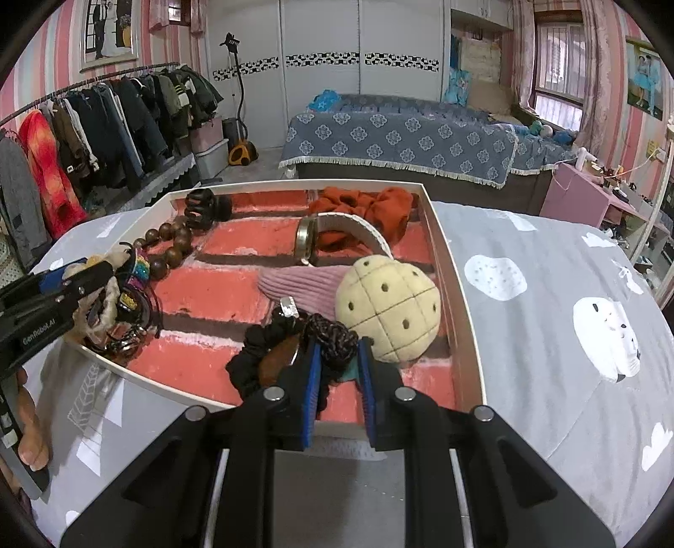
The surface at (x=143, y=202) vs the surface at (x=444, y=311): is the first one farther from the camera? Format: JSON
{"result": true}

Report the depth value at the surface at (x=157, y=389). (Unit: centimeters) Format: JSON
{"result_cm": 11.4}

the depth at the surface at (x=423, y=423) (centimeters)? Format: JSON
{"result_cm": 6.2}

Depth of the surface at (x=409, y=179) from the viewer (centimeters)? Format: JSON
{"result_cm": 133.1}

Is the surface at (x=336, y=227) located more distant from the camera compared to the surface at (x=213, y=69)? Format: JSON
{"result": false}

